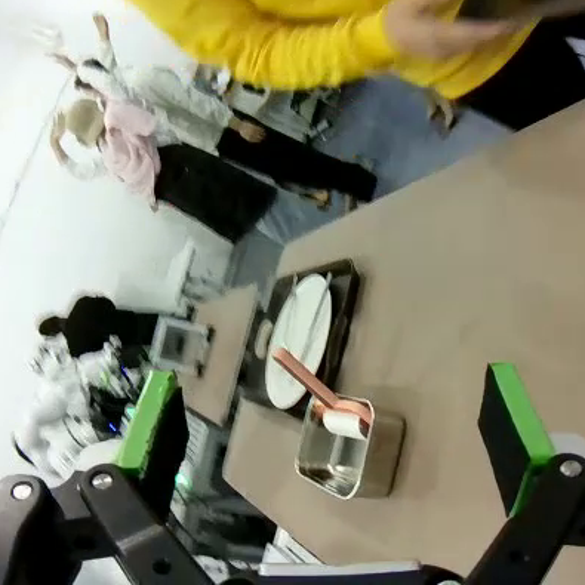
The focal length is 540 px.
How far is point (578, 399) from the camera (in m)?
0.43
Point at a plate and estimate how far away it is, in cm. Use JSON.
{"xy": [302, 325], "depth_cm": 99.5}
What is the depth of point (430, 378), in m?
0.63
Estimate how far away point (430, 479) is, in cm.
55.3
